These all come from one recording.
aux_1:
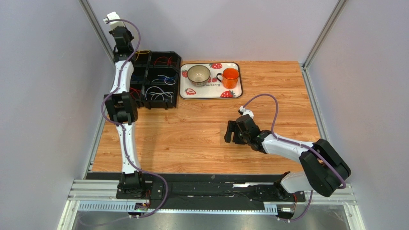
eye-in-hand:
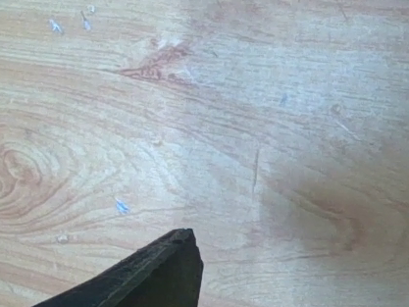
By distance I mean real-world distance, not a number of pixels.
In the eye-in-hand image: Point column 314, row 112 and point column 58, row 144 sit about three inches from each other.
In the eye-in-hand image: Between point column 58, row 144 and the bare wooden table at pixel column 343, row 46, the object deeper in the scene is point column 58, row 144.
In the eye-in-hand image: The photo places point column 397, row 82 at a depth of six inches.
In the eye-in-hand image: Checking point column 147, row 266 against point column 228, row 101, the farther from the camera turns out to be point column 228, row 101.
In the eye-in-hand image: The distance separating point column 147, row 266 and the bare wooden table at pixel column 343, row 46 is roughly three inches.
